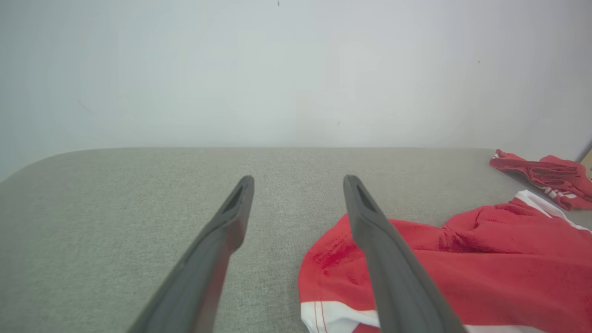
> I need to know if the spot at pixel (425, 125) is closer than 29 centimetres to the camera. Answer yes or no.
No.
> I need to know if the spot at pixel (322, 296) is closer than 12 centimetres to the camera. Answer yes or no.
No.
> I need to know if the spot at pixel (444, 164) is closer than 70 centimetres to the camera. Answer yes or no.
Yes.
> I need to know if the spot at pixel (418, 230) is closer than 10 centimetres to the camera. Answer yes or no.
No.
> I need to know if the spot at pixel (352, 137) is closer than 50 centimetres to the camera. Answer yes or no.
No.
> I need to know if the spot at pixel (207, 115) is closer than 80 centimetres to the camera. Answer yes or no.
Yes.
> Guess how far the spot at pixel (115, 58) is from the lens. Round it.
~43 centimetres.
> Kindly provide the distance between the spot at pixel (444, 164) and the spot at pixel (115, 58). Round it.
~70 centimetres.
